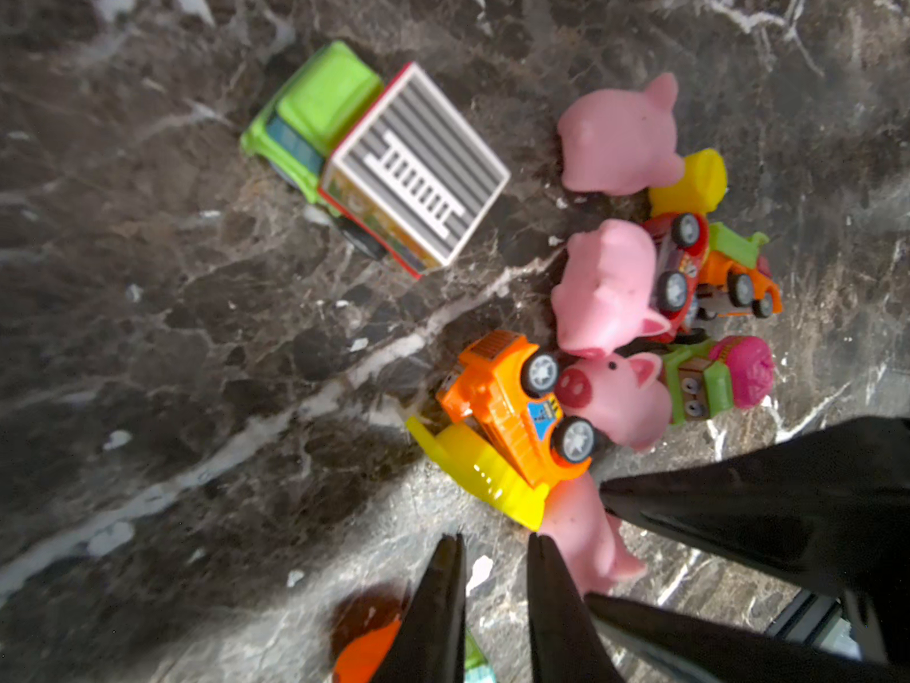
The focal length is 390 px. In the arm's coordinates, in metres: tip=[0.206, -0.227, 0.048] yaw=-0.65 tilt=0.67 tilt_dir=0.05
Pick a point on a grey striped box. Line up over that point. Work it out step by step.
Grey striped box: pixel (413, 156)
Going straight down, the gripper lands at: (441, 493)
Gap right in the picture ≈ -0.021 m
Gap up in the picture ≈ 0.084 m
Picture right, in the arm's axes = (cos(yaw), sin(yaw)) = (cos(-0.65), sin(-0.65)) = (0.796, -0.605)
Picture up, in the arm's axes = (-sin(yaw), cos(yaw)) = (0.605, 0.796)
Move = gap right × picture right + gap up × picture up = -0.021 × (0.796, -0.605) + 0.084 × (0.605, 0.796) = (0.034, 0.080) m
Goal = tip + move = (0.206, -0.227) + (0.034, 0.080) = (0.240, -0.147) m
Length of the move = √(0.034² + 0.080²) = 0.087 m
Lined up to begin with (within 0.02 m)? 0.087 ≥ 0.02, so no
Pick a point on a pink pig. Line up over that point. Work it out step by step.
Pink pig: pixel (616, 130)
Going straight down, the gripper lands at: (441, 493)
Gap right in the picture ≈ 0.049 m
Gap up in the picture ≈ 0.108 m
Picture right, in the arm's axes = (cos(yaw), sin(yaw)) = (cos(-0.65), sin(-0.65)) = (0.796, -0.605)
Picture up, in the arm's axes = (-sin(yaw), cos(yaw)) = (0.605, 0.796)
Move = gap right × picture right + gap up × picture up = 0.049 × (0.796, -0.605) + 0.108 × (0.605, 0.796) = (0.104, 0.056) m
Goal = tip + move = (0.206, -0.227) + (0.104, 0.056) = (0.310, -0.171) m
Length of the move = √(0.104² + 0.056²) = 0.118 m
Lined up to begin with (within 0.02 m)? 0.118 ≥ 0.02, so no
